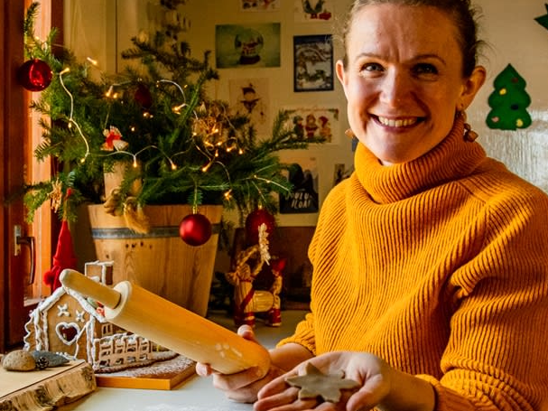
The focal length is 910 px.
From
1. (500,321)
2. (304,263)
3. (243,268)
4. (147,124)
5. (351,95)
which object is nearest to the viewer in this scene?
(500,321)

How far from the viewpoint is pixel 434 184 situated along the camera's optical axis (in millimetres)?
1196

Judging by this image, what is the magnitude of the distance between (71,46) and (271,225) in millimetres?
613

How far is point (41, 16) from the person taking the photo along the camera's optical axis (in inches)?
78.6

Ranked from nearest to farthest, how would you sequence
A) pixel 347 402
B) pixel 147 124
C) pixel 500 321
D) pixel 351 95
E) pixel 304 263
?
pixel 347 402 → pixel 500 321 → pixel 351 95 → pixel 147 124 → pixel 304 263

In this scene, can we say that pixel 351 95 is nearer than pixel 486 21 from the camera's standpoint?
Yes

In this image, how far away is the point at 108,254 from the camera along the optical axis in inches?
68.8

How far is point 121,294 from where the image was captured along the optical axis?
38.5 inches

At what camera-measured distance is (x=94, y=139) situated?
175 cm

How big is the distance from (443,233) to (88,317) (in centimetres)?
66

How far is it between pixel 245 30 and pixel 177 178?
4.04 ft

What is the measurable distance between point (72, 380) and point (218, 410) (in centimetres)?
23

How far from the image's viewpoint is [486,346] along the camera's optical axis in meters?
1.03

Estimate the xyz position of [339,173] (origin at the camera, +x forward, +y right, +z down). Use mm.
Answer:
(2812, 198, -96)

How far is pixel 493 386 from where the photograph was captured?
3.28 ft

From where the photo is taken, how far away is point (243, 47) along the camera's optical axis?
2.90 metres

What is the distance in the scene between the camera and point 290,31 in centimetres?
288

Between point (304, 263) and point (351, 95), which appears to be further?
point (304, 263)

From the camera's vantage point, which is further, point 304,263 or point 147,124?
point 304,263

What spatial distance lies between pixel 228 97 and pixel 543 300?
1981mm

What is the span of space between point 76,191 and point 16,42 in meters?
0.32

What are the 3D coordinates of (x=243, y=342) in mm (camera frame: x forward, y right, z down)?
(1148, -39, 174)

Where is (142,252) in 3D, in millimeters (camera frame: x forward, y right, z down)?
(1736, -252, 90)
